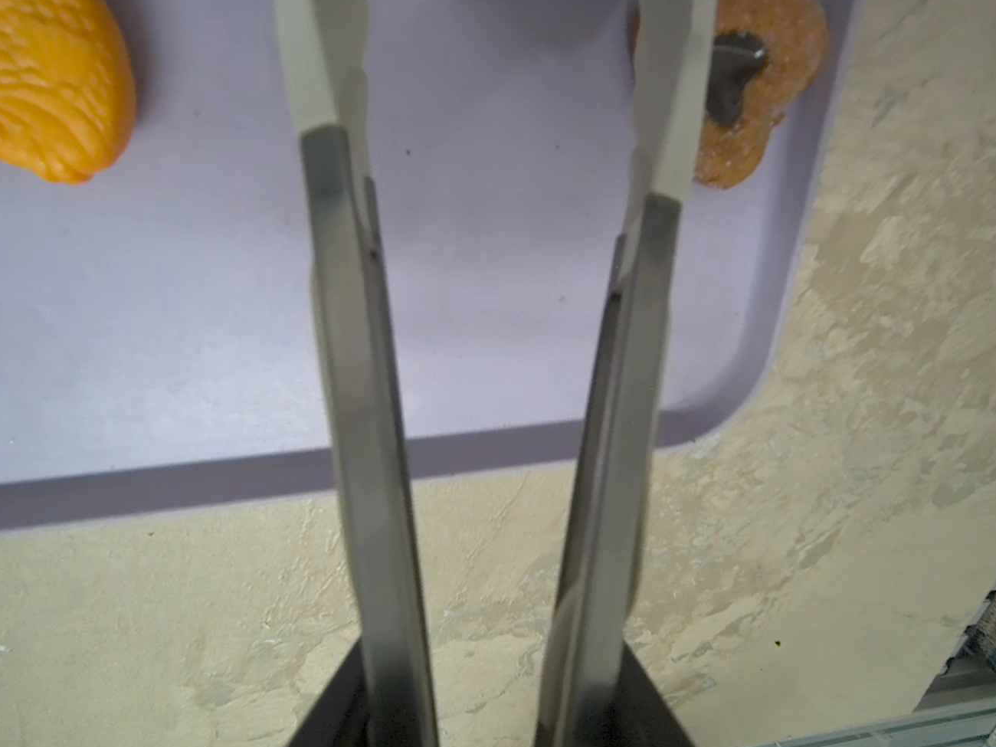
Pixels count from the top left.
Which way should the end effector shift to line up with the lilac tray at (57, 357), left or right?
The lilac tray at (57, 357)? left.

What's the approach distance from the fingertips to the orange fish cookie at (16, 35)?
Roughly 0.055 m.

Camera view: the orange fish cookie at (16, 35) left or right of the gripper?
Should be left.

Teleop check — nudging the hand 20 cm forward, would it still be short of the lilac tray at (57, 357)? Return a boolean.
False

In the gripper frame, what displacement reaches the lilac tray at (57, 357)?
The gripper should go 0.125 m left, 0.026 m up and 0.070 m forward.

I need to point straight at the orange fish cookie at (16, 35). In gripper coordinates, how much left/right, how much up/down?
It's 0.094 m left and 0.098 m up.

